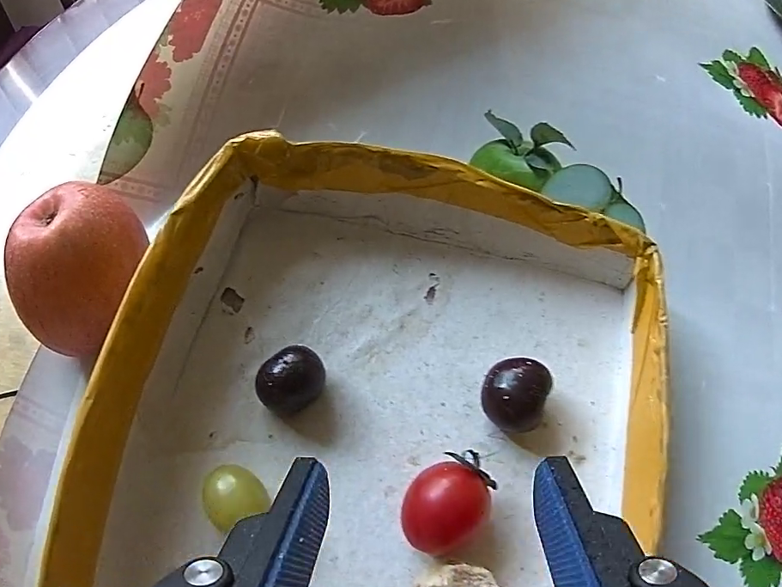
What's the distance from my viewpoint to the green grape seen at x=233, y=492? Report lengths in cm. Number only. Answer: 16.9
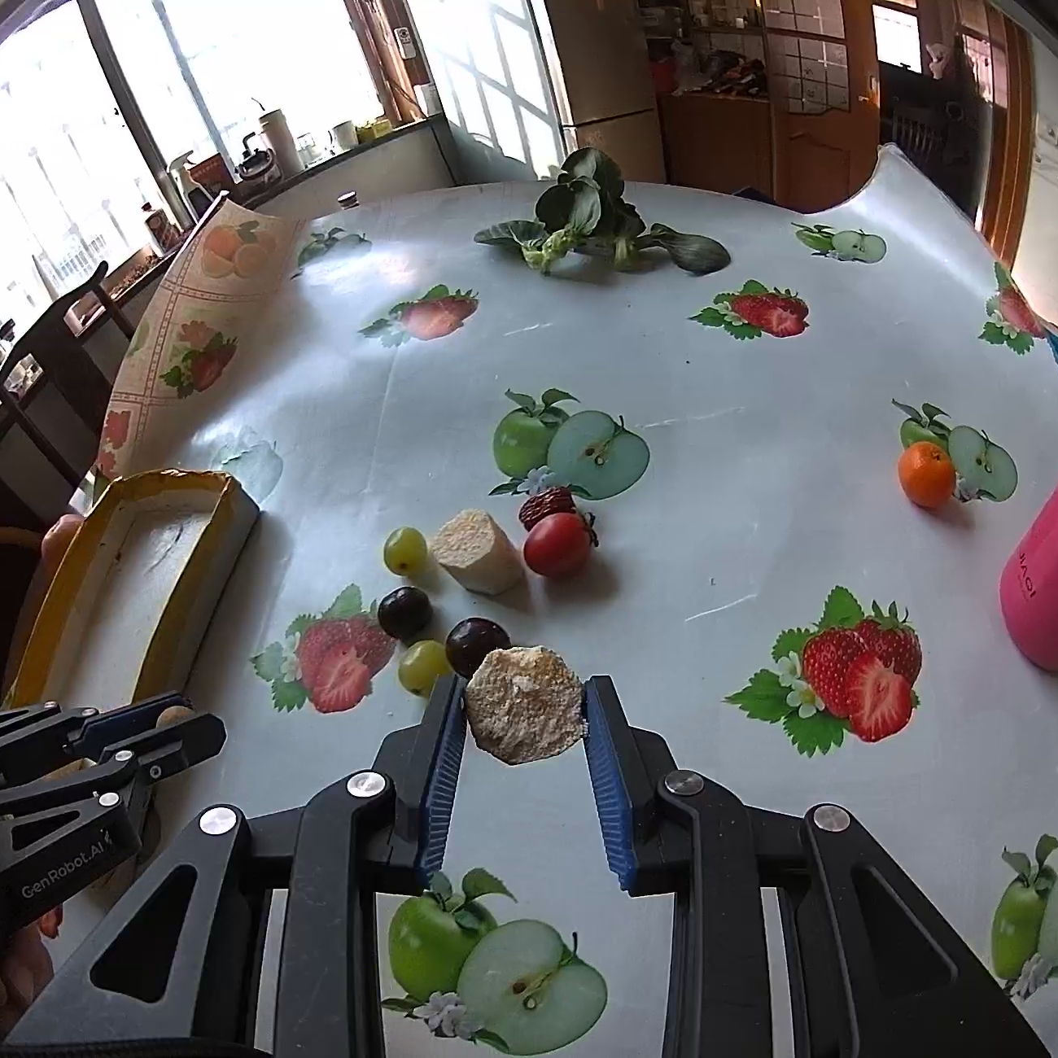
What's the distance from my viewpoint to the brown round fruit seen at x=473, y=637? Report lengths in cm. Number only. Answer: 21.6
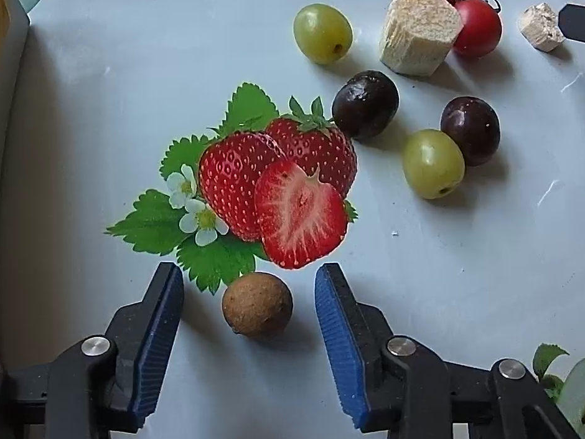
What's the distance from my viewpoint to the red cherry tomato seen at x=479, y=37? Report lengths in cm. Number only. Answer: 15.1
